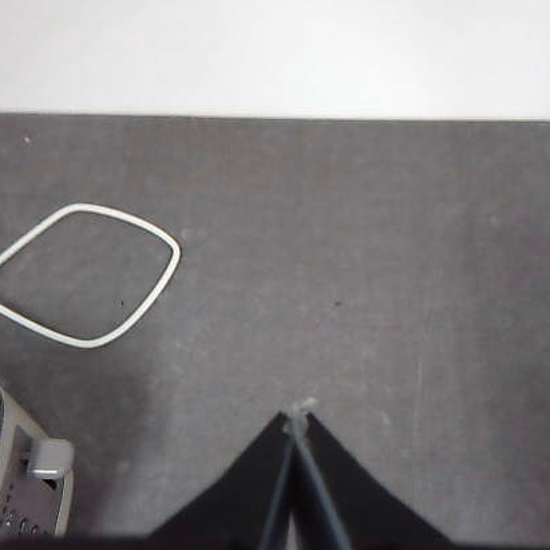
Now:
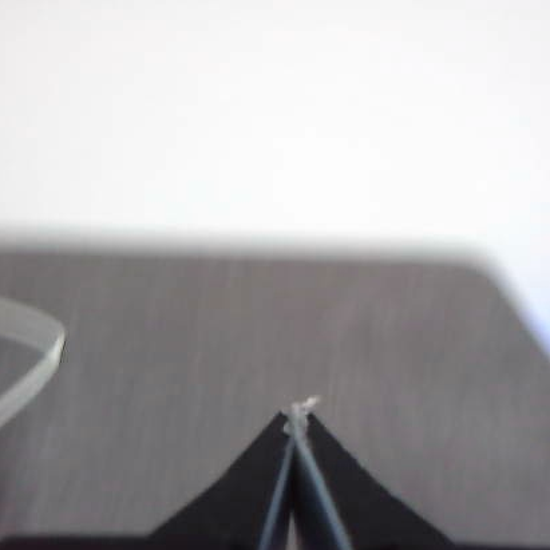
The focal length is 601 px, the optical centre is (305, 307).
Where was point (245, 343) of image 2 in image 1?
[346, 251]
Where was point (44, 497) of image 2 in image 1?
[177, 410]
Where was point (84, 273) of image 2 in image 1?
[191, 161]
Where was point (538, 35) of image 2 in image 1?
out of view
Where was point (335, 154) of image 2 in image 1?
[458, 23]
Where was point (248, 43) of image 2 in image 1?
out of view
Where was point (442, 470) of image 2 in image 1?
[524, 403]
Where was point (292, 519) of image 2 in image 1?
on the gripper
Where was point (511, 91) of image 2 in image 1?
out of view
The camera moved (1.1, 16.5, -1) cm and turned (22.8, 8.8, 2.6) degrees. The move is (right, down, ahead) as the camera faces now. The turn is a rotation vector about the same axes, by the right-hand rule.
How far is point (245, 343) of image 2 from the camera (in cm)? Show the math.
Match in image 1: (346, 251)
Lens distortion: small
Without the rotation = (346, 251) rotated by (-22.8, -8.8, -2.6) degrees = (255, 497)
Disparity in y = 497 - 343 = 154 px
Pixels from centre = 497 - 307 = 190 px
Depth = (focal length * move down - pixels from centre * move ahead) / disparity = (601 * 16.5 - 190 * (-1)) / 154 = (9916.5 - (-190)) / 154 = 10106.5 / 154 = 65.6 cm
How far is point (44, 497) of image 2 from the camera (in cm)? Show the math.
Match in image 1: (177, 410)
Lens distortion: small
Without the rotation = (177, 410) rotated by (-22.8, -8.8, -2.6) degrees = (55, 715)
Disparity in y = 715 - 497 = 218 px
Pixels from centre = 715 - 307 = 408 px
Depth = (focal length * move down - pixels from centre * move ahead) / disparity = (601 * 16.5 - 408 * (-1)) / 218 = (9916.5 - (-408)) / 218 = 10324.5 / 218 = 47.4 cm
